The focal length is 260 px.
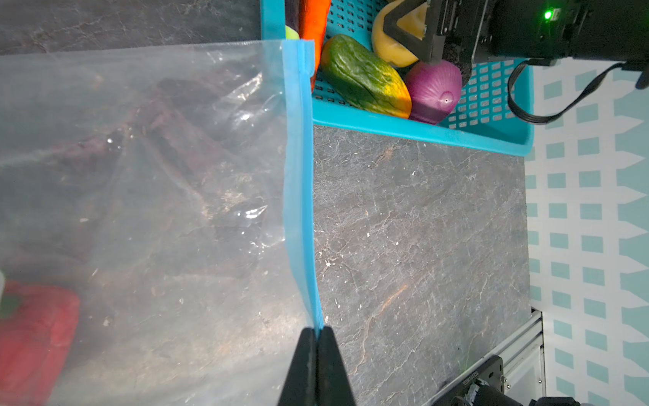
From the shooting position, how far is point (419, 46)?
0.243 metres

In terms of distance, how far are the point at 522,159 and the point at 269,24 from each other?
24.69 inches

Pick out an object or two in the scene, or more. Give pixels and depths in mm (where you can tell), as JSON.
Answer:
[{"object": "zipper", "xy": [299, 174]}, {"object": "teal basket", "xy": [419, 134], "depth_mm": 202}, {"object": "purple onion", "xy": [432, 90], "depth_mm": 299}, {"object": "table", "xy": [419, 234], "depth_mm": 369}, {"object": "zip-top bag", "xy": [142, 153]}]

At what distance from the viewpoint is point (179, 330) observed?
20.1 centimetres

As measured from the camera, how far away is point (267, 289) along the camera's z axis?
243 mm

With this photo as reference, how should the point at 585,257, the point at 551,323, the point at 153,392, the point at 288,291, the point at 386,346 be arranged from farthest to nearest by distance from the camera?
the point at 551,323 > the point at 585,257 > the point at 386,346 > the point at 288,291 > the point at 153,392

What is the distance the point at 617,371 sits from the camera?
52.1 cm

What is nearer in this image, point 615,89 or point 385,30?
point 385,30

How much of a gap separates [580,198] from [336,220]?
1.847ft

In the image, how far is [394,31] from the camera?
0.882 feet

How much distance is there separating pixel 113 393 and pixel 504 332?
23.72 inches

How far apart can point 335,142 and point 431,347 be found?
312 millimetres

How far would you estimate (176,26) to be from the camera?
0.198m

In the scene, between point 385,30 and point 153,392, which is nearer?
point 153,392

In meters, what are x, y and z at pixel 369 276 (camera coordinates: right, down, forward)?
(0.054, 0.083, 0.316)

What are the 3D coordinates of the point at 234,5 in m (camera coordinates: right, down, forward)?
(-0.081, -0.166, 0.224)

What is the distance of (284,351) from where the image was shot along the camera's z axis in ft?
0.826

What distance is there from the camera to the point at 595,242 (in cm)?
52.7
